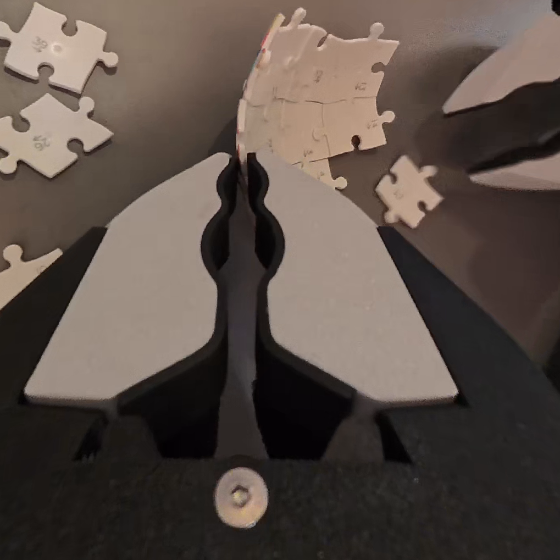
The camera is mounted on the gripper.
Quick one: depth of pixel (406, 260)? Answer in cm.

9.0 centimeters from the camera.

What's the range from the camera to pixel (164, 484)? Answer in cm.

It's about 5.5 centimeters away.

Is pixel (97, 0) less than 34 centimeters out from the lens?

yes

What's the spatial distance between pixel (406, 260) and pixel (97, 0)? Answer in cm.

Roughly 15.2 centimeters in a straight line.

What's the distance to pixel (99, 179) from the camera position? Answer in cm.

Roughly 15.6 centimeters.

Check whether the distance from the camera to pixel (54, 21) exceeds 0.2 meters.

no

